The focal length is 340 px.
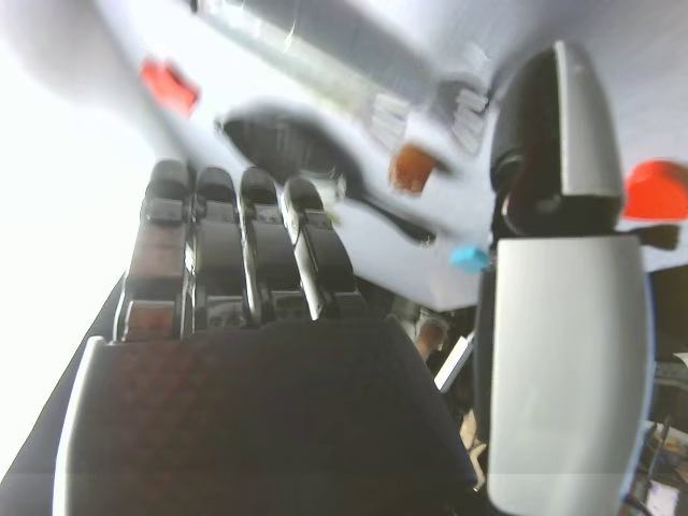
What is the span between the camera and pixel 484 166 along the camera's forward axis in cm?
31.5

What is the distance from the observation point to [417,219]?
1.524ft
